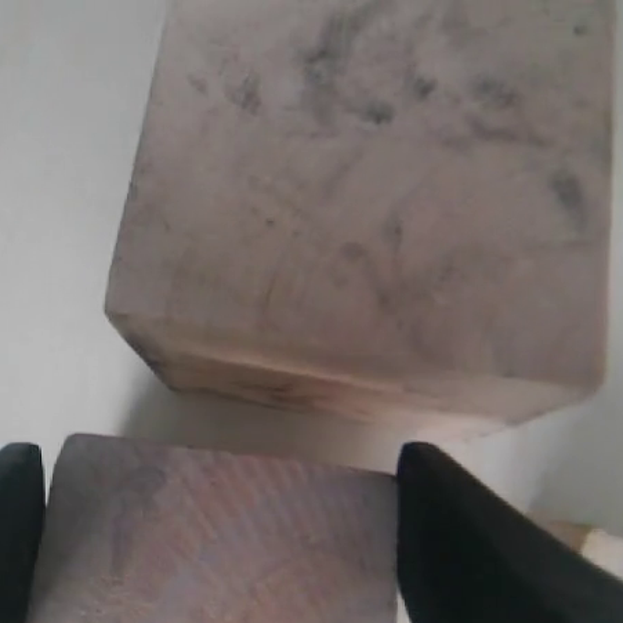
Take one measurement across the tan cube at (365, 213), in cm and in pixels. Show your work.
Real size ≈ 7.7 cm
Endpoints: (126, 209), (608, 218)
Size in pixels = sqrt((608 - 126)^2 + (218 - 209)^2) = 482 px
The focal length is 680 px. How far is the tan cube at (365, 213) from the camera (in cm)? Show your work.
Depth = focal length * real size / size in pixels = 680 * 7.7 / 482 = 10.9 cm
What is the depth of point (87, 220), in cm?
20.6
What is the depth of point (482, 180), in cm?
11.1
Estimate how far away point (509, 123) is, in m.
0.113
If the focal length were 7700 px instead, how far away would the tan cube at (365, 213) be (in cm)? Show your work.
Depth = focal length * real size / size in pixels = 7700 * 7.7 / 482 = 123.0 cm
